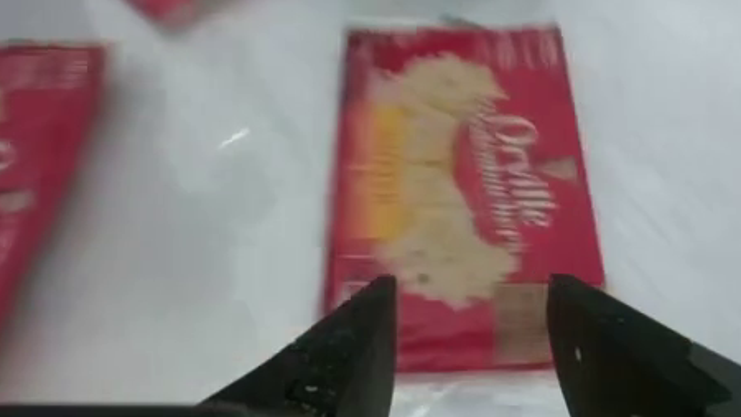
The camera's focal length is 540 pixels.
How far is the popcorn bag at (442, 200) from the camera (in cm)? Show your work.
Physical size ≈ 9.8 cm
Opposite edges: (335, 200), (590, 200)
Apparent size = 590 - 335 = 255 px
Depth = focal length · physical size / apparent size = 540 · 9.8 / 255 = 20.8 cm
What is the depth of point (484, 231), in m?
0.20
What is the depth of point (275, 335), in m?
0.19
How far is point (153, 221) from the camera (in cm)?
21.2
